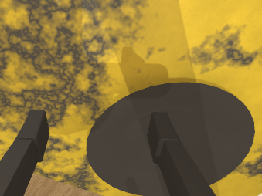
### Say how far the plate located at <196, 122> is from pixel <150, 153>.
3.6in

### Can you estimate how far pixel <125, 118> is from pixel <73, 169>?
6.1in

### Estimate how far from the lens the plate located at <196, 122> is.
12.3in

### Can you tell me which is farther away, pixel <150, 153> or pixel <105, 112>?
pixel <150, 153>

